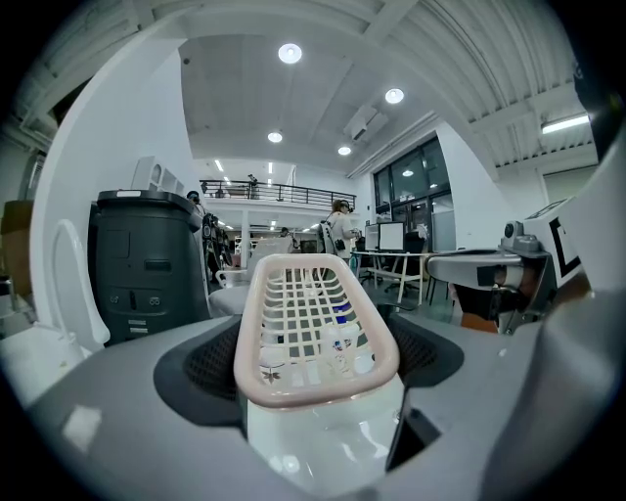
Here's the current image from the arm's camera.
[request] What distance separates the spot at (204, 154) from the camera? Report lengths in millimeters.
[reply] I'd say 4644 mm.
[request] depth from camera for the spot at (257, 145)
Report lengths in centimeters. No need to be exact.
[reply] Close to 499 cm.
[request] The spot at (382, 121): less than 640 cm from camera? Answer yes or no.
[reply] Yes
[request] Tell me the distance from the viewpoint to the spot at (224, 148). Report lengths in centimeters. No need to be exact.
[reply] Roughly 470 cm from the viewpoint.
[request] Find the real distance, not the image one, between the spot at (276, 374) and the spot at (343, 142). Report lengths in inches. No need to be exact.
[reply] 273 in
